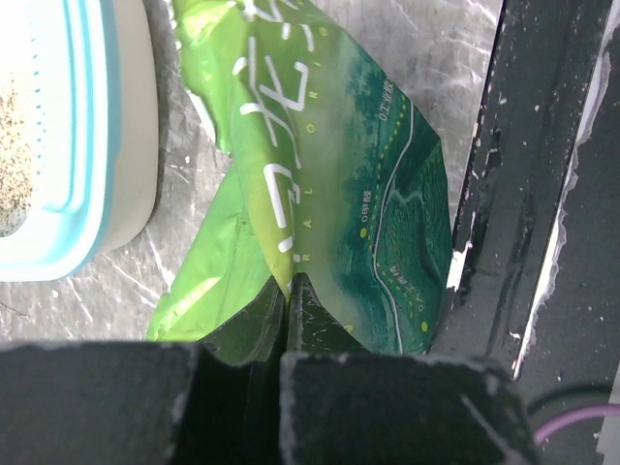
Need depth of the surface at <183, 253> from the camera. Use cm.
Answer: Approx. 38.3cm
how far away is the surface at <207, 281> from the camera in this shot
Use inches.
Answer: Approx. 6.5in
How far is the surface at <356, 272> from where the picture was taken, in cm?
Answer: Approx. 17.5cm
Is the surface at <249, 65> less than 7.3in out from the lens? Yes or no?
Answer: Yes
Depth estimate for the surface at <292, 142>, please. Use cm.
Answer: Approx. 14.4cm
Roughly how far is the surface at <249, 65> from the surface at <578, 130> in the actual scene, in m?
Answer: Approx. 0.228m
